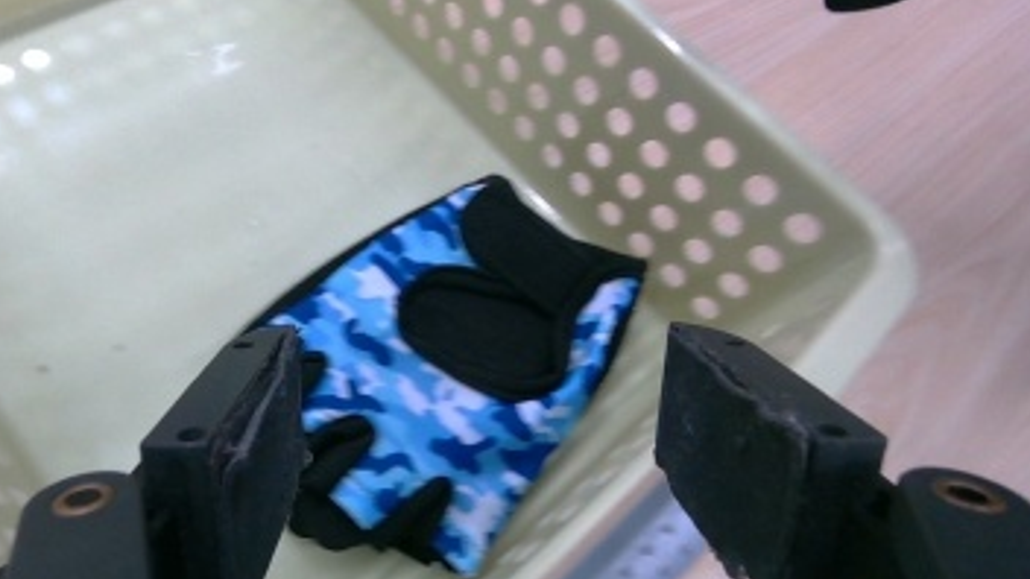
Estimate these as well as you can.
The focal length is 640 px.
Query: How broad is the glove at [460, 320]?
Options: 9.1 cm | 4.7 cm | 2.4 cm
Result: 9.1 cm
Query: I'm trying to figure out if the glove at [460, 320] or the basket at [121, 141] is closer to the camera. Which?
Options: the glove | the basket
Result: the glove
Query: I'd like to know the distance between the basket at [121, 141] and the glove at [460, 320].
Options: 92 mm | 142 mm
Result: 142 mm
